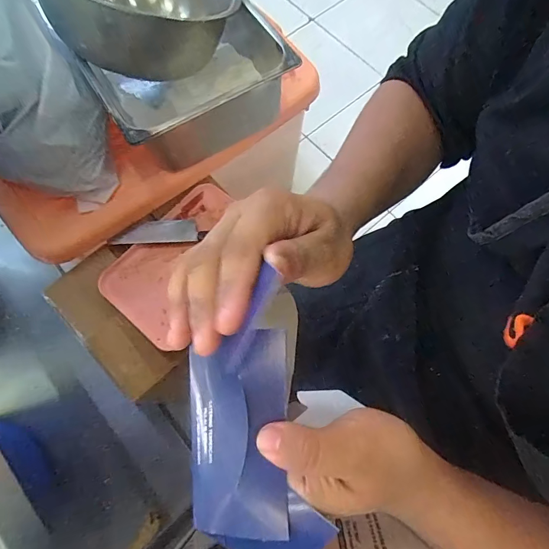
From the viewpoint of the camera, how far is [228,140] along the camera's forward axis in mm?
757

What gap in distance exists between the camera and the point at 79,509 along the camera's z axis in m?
0.785

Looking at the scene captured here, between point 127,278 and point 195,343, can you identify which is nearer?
point 195,343

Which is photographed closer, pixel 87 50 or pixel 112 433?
pixel 87 50

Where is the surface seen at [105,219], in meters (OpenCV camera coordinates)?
(-0.330, -0.108, 0.748)

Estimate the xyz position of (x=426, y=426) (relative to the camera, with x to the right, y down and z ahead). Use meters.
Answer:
(0.135, 0.134, 0.322)

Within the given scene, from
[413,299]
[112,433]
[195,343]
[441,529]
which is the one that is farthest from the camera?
[112,433]

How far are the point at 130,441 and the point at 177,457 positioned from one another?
0.122 m

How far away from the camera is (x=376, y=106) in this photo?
14.27 inches

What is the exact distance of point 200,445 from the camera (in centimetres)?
20.1

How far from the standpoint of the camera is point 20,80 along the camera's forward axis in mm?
601

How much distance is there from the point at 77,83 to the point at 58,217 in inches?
9.79

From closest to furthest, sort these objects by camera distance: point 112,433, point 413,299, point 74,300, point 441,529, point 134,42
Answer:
point 441,529 < point 413,299 < point 134,42 < point 74,300 < point 112,433

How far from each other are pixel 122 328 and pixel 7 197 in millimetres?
344

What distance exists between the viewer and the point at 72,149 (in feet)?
2.267

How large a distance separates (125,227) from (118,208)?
39mm

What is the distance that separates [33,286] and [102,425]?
0.482 meters

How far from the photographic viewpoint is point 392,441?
191 millimetres

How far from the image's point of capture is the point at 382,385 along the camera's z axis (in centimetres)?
36.5

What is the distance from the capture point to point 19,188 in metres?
0.760

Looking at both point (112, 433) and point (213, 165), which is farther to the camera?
point (112, 433)

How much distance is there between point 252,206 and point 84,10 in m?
0.548

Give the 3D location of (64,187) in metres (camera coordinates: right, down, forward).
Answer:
(-0.397, -0.166, 0.728)
